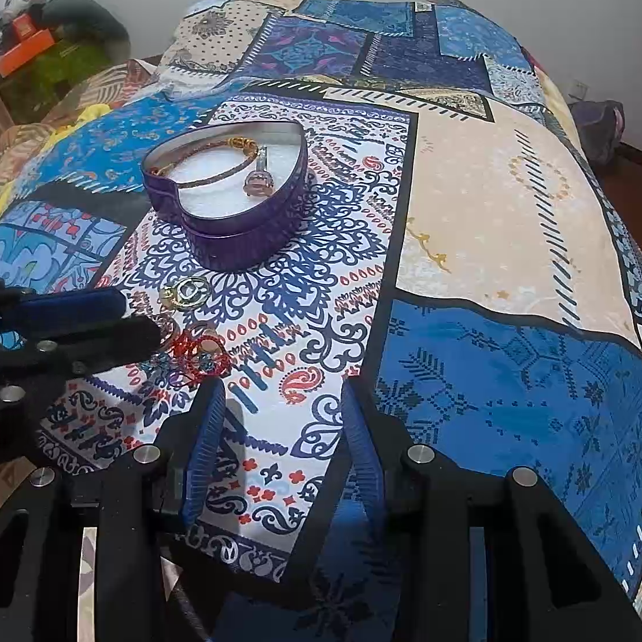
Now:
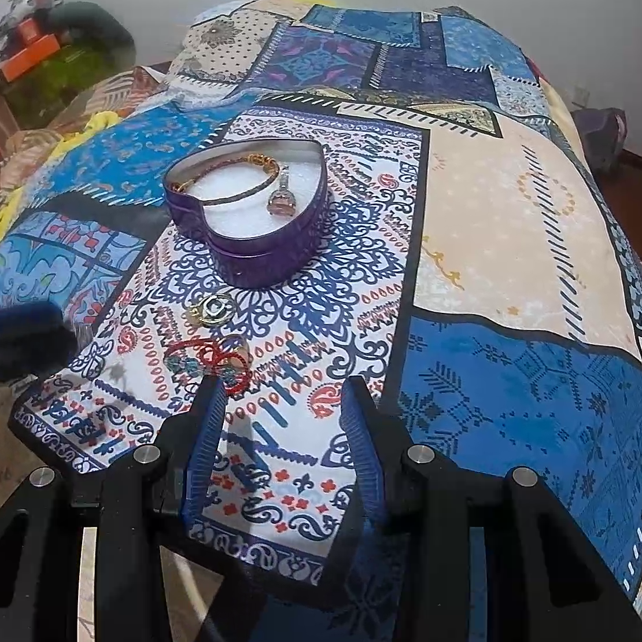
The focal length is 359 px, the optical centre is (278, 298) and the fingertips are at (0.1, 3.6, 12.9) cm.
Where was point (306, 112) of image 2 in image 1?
[292, 97]
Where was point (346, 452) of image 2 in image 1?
[318, 442]
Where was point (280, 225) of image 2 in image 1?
[254, 205]
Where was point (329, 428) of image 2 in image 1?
[302, 416]
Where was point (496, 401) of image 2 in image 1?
[482, 388]
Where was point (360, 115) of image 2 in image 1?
[346, 99]
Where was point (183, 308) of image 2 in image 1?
[158, 293]
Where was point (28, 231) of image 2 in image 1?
[13, 220]
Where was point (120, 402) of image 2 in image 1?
[92, 388]
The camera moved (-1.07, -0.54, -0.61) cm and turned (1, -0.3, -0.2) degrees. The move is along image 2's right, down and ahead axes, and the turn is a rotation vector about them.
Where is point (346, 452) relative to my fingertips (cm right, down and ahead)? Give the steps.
Same point in image 1: (318, 442)
Lens distortion: too large to triangulate
Estimated depth ≈ 12.0 cm
Right of the camera ≈ 2.5 cm
Down from the camera ≈ 5.6 cm
Offset = (right, down, depth) - fingertips = (2.5, 5.6, 12.0) - (0.1, 3.6, 12.9) = (2.4, 2.0, -0.9) cm
If I closed now, would that point be between the fingertips? maybe
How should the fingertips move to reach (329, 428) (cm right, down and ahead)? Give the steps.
Same point in image 1: (302, 416)
Lens distortion: too large to triangulate
Estimated depth ≈ 12.9 cm
Right of the camera ≈ 2.0 cm
Down from the camera ≈ 4.9 cm
Offset = (right, down, depth) - fingertips = (2.0, 4.9, 12.9) - (0.1, 3.6, 12.9) = (1.9, 1.3, 0.0) cm
If I closed now, would that point be between the fingertips? maybe
